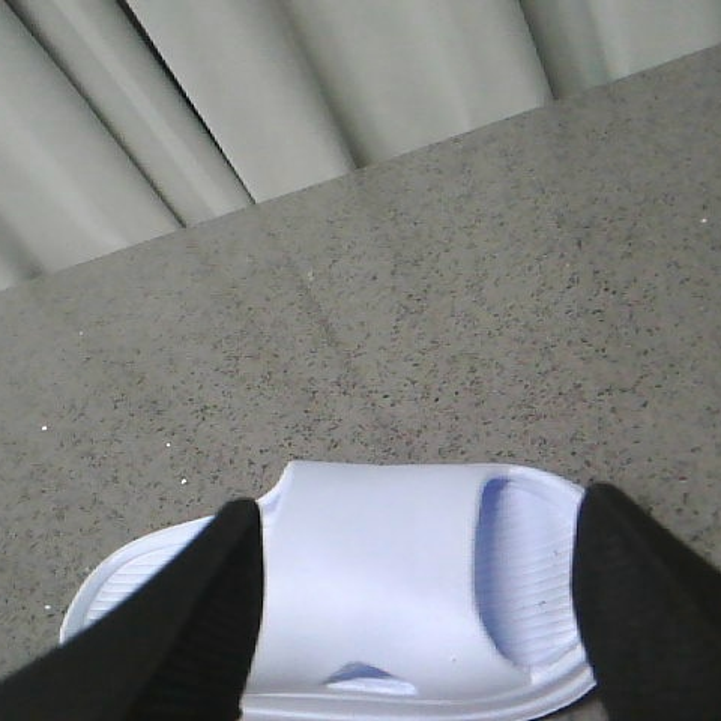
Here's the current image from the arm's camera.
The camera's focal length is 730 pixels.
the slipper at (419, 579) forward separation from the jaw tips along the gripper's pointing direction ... 0.107 m
